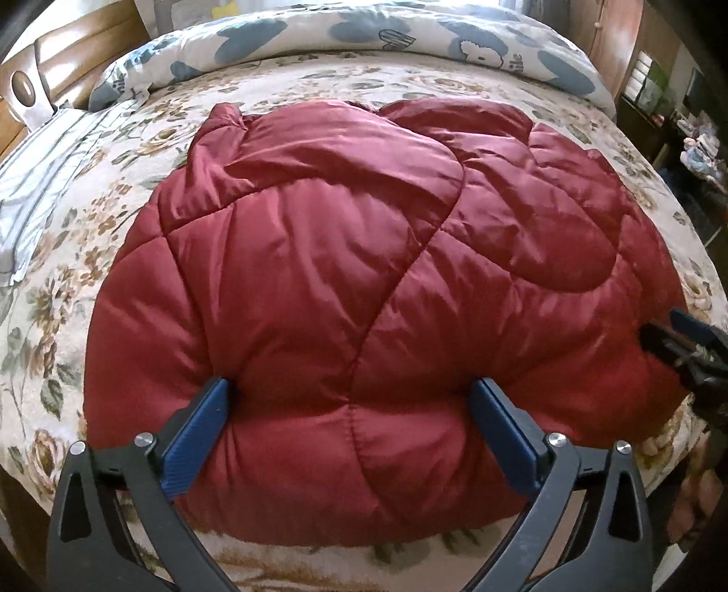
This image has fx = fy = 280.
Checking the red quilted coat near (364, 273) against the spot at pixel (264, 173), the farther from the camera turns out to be the spot at pixel (264, 173).
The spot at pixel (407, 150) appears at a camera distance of 0.144 m.
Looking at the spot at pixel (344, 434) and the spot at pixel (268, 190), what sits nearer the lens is the spot at pixel (344, 434).
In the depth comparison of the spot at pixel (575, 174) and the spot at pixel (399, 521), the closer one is the spot at pixel (399, 521).
